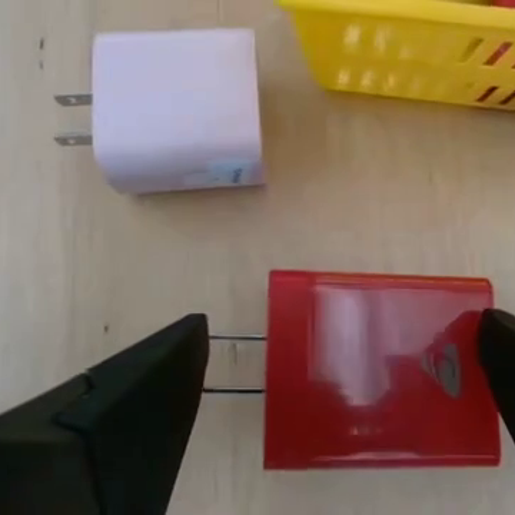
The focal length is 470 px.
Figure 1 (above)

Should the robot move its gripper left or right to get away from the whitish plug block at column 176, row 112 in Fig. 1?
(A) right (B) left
(A)
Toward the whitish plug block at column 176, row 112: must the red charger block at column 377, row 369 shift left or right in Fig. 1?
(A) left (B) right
(A)
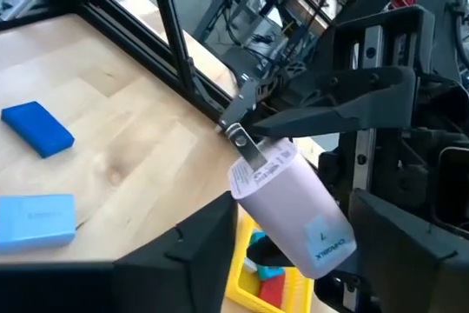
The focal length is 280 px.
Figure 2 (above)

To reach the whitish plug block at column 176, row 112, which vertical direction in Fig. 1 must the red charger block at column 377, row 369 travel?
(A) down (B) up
(B)
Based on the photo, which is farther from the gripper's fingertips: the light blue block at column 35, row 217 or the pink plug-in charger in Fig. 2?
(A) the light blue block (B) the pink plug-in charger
(A)
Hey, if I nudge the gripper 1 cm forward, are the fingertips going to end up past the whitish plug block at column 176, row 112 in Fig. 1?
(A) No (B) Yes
(A)
